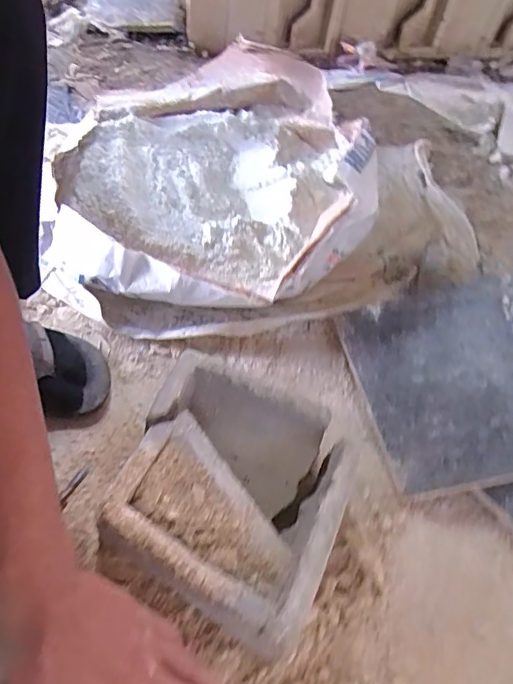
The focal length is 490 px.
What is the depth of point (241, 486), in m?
0.432
